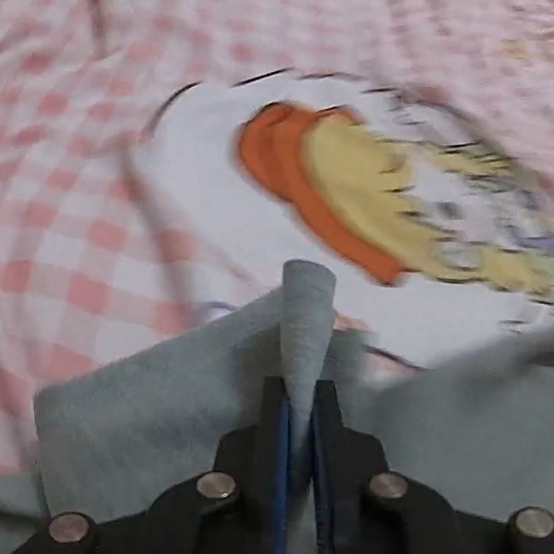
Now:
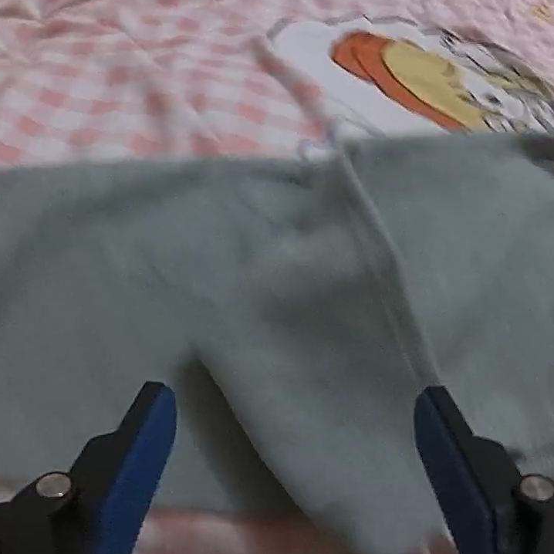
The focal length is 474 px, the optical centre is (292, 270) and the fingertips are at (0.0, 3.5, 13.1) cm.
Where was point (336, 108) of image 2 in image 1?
[211, 279]
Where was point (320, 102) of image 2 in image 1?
[190, 267]
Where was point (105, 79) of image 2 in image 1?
out of view
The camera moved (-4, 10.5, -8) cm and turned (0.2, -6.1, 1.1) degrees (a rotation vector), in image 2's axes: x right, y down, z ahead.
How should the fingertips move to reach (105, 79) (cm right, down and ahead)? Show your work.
Same point in image 1: out of view, so can't triangulate
Depth by eye ≈ 27.5 cm
Right of the camera ≈ -12.3 cm
Down from the camera ≈ -12.5 cm
From the fingertips = (right, down, depth) - fingertips = (-12.3, -12.5, 27.5) - (0.0, 3.5, 13.1) = (-12.3, -16.0, 14.4) cm
Between the fingers? no
